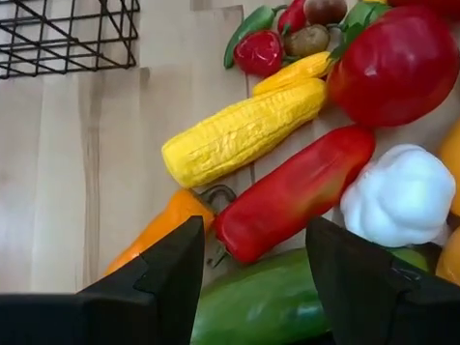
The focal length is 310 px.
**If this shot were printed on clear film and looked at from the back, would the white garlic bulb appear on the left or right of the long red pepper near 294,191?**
Left.

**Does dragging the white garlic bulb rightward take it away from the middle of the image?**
Yes.

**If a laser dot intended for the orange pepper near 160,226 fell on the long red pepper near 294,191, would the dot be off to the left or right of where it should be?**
Right.

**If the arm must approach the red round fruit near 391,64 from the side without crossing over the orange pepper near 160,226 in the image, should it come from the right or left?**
Right.

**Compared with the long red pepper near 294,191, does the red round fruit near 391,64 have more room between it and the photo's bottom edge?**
Yes.

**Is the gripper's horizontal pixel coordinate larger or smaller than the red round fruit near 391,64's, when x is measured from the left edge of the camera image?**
Smaller.

